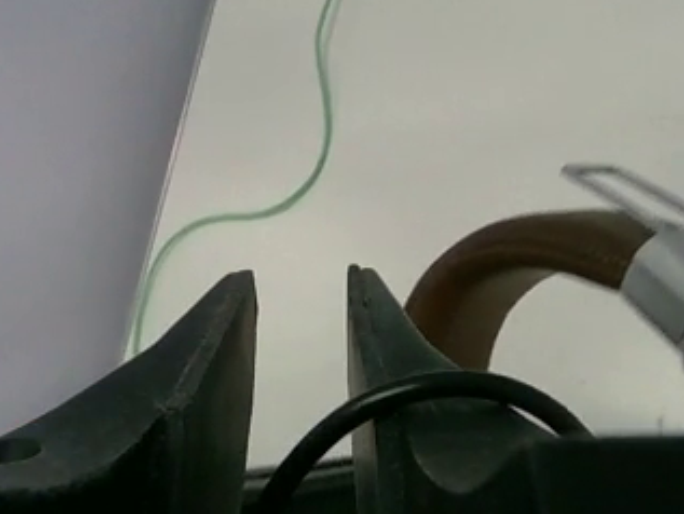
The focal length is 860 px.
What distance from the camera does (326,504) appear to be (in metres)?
0.225

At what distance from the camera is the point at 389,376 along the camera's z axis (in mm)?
99

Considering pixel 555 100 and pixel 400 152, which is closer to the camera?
pixel 555 100

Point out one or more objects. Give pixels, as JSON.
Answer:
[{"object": "black cable", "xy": [456, 385]}]

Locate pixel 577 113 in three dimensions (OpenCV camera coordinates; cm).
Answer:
(10.7, -6.6, 38.7)

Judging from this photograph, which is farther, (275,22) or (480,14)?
(275,22)

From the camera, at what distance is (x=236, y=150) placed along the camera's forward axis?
602mm

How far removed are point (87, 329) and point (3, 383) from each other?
7.7 cm

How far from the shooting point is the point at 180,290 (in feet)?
2.008

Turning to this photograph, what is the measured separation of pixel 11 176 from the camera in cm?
65.6

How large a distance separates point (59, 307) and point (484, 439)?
65.2 centimetres

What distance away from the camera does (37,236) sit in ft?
2.206

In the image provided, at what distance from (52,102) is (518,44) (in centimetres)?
40.8

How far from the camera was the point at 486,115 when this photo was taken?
16.84 inches

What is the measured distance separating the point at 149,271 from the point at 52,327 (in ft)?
0.333

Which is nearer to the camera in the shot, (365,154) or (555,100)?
(555,100)

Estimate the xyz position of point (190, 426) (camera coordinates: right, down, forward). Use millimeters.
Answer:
(-17, 19, 99)

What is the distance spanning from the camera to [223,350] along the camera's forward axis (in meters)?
0.121
